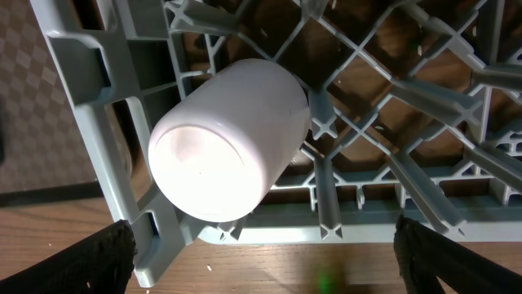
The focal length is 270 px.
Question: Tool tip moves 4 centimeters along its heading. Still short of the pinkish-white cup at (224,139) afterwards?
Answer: No.

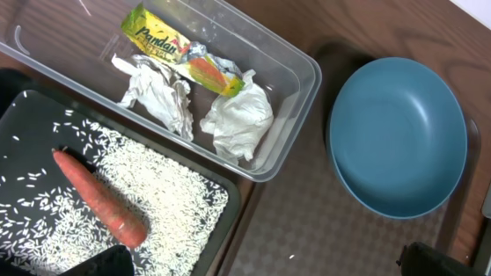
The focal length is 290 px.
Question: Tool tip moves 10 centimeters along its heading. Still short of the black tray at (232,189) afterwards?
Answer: Yes.

